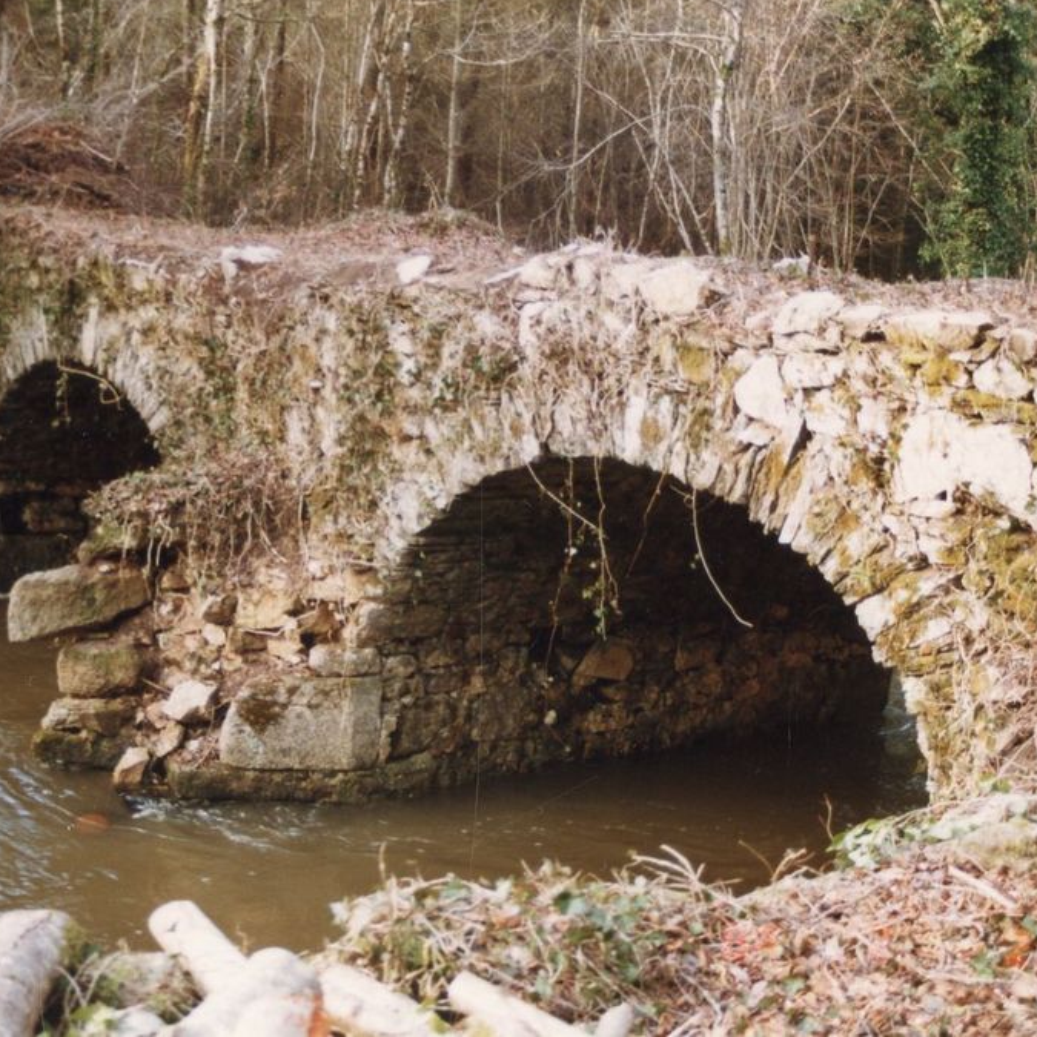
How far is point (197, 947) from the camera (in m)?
3.71
